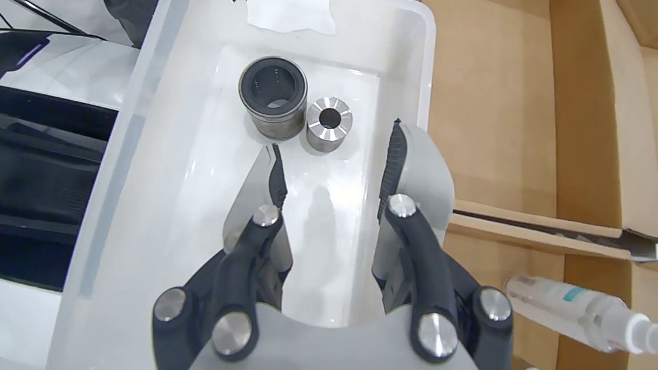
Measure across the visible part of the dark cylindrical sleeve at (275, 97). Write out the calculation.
Actual size ≈ 5.0 cm
Edges: (247, 112), (307, 82)
Size in the image = √((307 − 247)² + (112 − 82)²) = 67 px
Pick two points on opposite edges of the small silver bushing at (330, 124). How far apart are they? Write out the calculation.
Actual size ≈ 3.8 cm
Edges: (306, 124), (352, 125)
Size in the image = √((352 − 306)² + (125 − 124)²) = 46 px
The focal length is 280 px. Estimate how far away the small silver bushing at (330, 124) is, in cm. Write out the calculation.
Distance from the camera = focal length × actual size ÷ size in the image = 280 × 3.8 ÷ 46 = 23.1 cm
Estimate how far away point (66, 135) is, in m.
0.567
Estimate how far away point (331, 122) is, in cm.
24.0
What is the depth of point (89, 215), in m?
0.147
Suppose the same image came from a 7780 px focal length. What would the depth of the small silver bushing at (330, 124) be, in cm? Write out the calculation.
Distance from the camera = focal length × actual size ÷ size in the image = 7780 × 3.8 ÷ 46 = 642.7 cm
